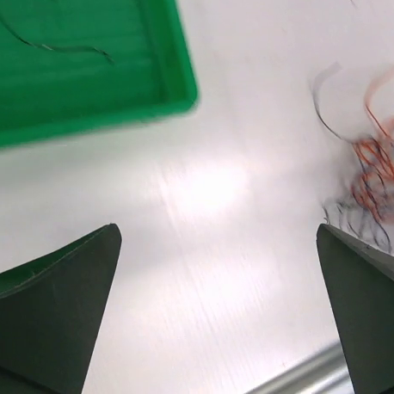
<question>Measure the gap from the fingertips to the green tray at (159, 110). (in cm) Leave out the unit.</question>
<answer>19.2</answer>
